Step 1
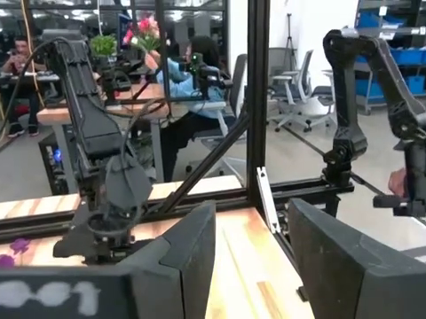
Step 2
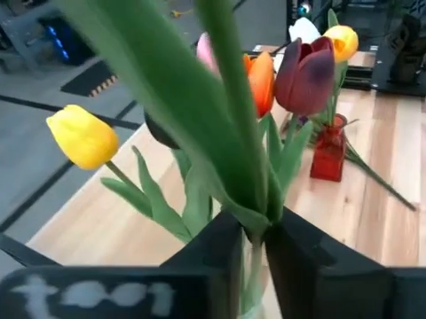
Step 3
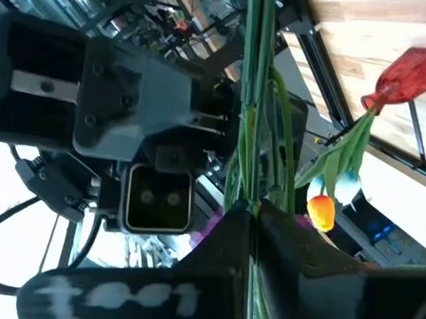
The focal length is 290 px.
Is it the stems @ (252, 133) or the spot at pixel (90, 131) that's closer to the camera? The stems @ (252, 133)
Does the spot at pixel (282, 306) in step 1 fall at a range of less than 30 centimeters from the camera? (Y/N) N
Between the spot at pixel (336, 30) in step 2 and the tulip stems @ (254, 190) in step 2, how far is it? 21.1 centimeters
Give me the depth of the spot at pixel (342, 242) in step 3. 336.6 centimeters
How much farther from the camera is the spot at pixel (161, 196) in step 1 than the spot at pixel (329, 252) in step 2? 71.9 centimeters
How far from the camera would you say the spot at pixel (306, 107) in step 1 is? 400.7 centimeters
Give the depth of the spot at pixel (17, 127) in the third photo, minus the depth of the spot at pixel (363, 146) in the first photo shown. -57.6 centimeters
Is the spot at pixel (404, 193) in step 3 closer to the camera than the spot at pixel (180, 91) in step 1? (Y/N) Y
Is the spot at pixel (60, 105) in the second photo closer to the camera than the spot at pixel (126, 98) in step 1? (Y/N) N
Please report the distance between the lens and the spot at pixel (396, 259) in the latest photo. 294.1 centimeters
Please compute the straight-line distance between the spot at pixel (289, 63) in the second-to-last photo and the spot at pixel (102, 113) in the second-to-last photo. 234.4 centimeters
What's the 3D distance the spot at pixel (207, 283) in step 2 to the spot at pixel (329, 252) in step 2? 4.0 centimeters
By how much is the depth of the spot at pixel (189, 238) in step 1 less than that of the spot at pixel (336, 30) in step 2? 16.5 centimeters
